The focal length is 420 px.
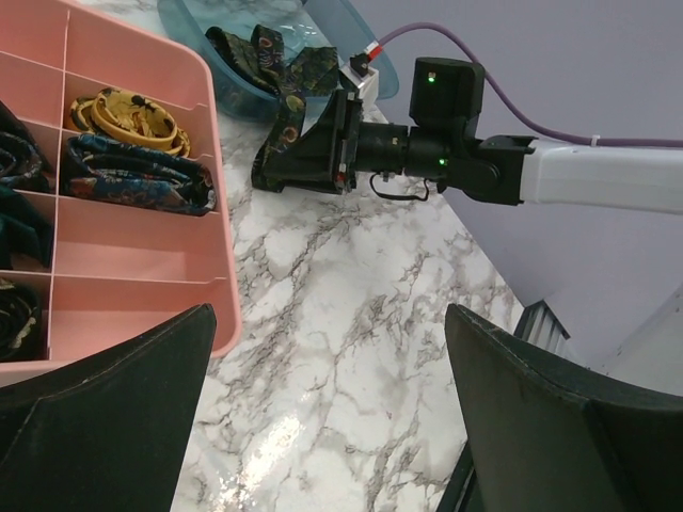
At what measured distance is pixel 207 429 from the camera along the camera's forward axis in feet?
1.134

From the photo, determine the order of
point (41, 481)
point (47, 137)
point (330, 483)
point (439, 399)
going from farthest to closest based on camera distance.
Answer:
point (439, 399) > point (330, 483) > point (47, 137) > point (41, 481)

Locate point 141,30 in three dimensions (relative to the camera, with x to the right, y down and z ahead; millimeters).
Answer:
(-184, -210, 376)

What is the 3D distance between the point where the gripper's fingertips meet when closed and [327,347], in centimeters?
31.9

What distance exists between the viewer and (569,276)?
766mm

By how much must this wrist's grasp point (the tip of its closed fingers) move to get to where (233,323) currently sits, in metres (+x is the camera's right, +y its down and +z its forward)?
(-0.076, 0.028, 0.161)

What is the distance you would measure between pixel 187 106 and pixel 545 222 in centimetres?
61.9

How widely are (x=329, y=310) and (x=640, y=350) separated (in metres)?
0.617

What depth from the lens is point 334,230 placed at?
549 mm

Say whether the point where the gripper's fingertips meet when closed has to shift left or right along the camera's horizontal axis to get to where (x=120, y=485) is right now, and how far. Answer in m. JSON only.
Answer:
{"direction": "left", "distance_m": 0.041}

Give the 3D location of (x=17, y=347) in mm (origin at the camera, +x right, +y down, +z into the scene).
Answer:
(-182, 48, 231)

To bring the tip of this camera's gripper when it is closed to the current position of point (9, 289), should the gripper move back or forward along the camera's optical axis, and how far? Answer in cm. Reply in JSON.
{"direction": "forward", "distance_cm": 9.7}

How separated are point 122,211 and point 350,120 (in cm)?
24.1

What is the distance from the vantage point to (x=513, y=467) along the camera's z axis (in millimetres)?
89

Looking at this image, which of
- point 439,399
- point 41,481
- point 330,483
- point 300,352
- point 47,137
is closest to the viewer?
point 41,481

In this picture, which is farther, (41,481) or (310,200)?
(310,200)

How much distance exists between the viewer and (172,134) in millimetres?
357

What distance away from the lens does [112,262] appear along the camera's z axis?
353mm

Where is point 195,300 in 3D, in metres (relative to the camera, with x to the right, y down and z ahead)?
(-0.125, 0.033, 0.351)

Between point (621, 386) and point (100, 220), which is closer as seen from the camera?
point (621, 386)

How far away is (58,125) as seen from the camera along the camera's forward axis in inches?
12.59

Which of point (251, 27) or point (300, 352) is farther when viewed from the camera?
point (251, 27)

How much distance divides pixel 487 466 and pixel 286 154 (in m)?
0.410

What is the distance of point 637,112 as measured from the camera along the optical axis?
608 millimetres

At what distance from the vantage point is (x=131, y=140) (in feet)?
1.107

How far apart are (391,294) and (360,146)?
0.682 ft

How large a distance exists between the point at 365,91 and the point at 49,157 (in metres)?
0.323
